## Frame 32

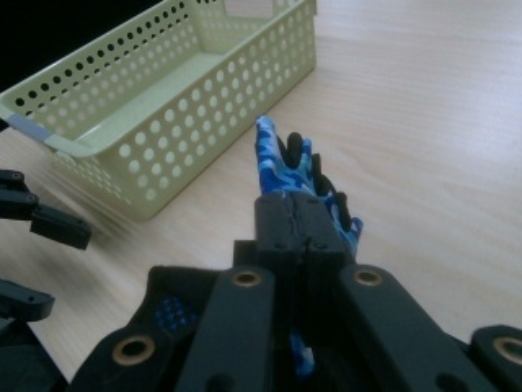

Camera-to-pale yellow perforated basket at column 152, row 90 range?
~45.9 cm
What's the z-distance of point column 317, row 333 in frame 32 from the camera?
~7.9 cm
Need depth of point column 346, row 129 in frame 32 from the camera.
~32.5 cm
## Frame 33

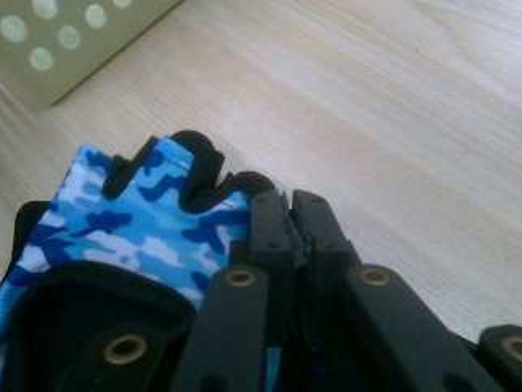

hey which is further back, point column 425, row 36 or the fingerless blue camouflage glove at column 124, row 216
point column 425, row 36
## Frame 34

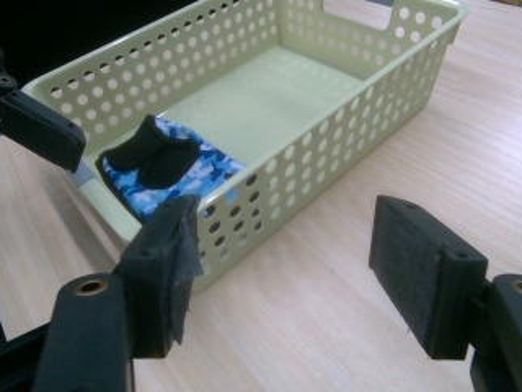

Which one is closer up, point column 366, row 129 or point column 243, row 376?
point column 243, row 376
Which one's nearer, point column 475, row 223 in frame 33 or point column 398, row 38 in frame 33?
point column 475, row 223 in frame 33
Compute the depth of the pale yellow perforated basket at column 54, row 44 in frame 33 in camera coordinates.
~14.8 cm
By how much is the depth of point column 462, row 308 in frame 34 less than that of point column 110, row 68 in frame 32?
34.8 cm
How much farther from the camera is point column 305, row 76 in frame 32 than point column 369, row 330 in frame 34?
19.6 cm
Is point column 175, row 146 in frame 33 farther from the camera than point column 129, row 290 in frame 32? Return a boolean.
false
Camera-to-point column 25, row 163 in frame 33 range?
~15.4 cm
